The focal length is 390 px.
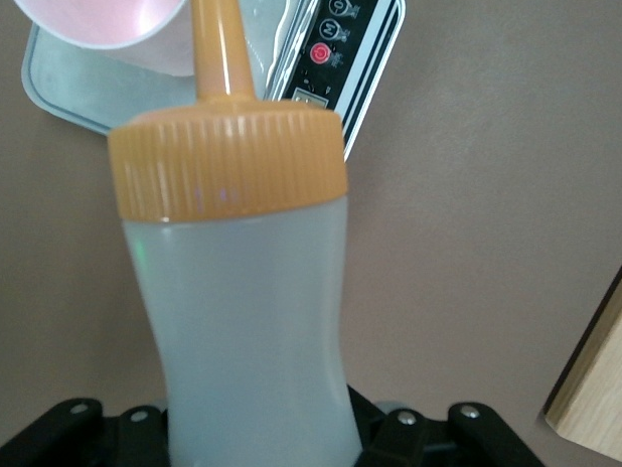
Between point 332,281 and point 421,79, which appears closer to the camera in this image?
point 421,79

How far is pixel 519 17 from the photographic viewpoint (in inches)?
9.46

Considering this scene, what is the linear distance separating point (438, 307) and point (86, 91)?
264 mm

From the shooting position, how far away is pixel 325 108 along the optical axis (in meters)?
0.24

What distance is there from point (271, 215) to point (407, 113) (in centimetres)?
19.8

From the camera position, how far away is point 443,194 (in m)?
0.26

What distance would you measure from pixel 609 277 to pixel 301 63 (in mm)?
247

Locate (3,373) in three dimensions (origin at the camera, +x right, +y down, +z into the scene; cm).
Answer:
(-24.1, 11.0, 30.3)

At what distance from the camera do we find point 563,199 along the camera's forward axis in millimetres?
254

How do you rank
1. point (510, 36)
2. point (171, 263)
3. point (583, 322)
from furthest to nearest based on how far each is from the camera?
point (583, 322), point (510, 36), point (171, 263)

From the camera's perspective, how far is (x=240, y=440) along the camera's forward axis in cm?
9.3

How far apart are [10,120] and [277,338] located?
11.48 inches

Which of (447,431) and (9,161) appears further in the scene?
(9,161)

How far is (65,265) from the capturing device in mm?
286

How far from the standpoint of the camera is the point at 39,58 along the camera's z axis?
9.01 inches

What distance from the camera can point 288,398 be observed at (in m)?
0.10

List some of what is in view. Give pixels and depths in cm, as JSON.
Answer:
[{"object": "sauce bottle", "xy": [245, 296], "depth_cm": 8.7}]

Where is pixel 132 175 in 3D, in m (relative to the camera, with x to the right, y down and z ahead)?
(-0.038, -0.012, 0.083)
